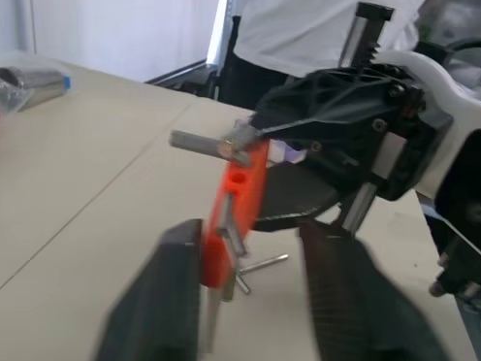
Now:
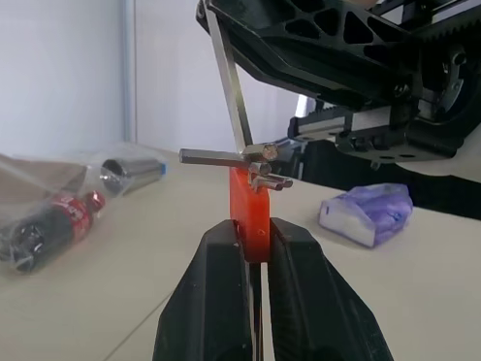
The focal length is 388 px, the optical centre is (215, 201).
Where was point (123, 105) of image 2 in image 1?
[17, 9]
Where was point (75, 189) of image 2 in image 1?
out of view
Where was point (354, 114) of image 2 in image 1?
moved
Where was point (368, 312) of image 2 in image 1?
on the gripper
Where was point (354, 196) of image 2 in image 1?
hidden
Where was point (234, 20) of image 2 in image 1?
moved
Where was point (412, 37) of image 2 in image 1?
moved
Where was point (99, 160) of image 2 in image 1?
out of view
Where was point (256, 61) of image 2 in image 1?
on the gripper
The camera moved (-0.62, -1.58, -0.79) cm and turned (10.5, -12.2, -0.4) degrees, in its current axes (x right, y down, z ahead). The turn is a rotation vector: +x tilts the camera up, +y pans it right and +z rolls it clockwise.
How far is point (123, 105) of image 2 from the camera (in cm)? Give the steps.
In image 1: (17, 9)
Lens distortion: small
Without the rotation = (17, 9) rotated by (-10.5, 12.2, 0.4) degrees = (122, 101)
Parallax in y = 101 - 105 = -4 px, too small to triangulate
Depth by eye: about 114.2 cm
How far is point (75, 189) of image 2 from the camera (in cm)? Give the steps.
In image 1: out of view, so can't triangulate
Depth by eye: about 50.3 cm
